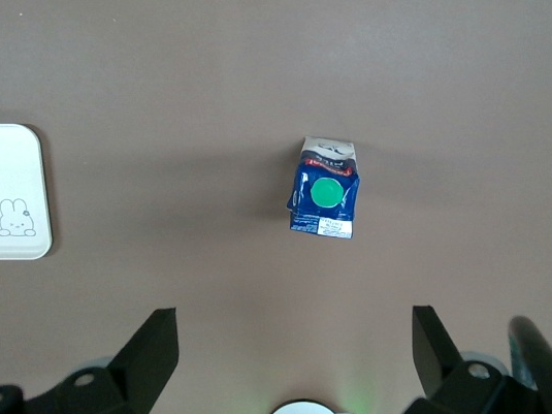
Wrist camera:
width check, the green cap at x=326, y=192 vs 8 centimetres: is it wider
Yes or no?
no

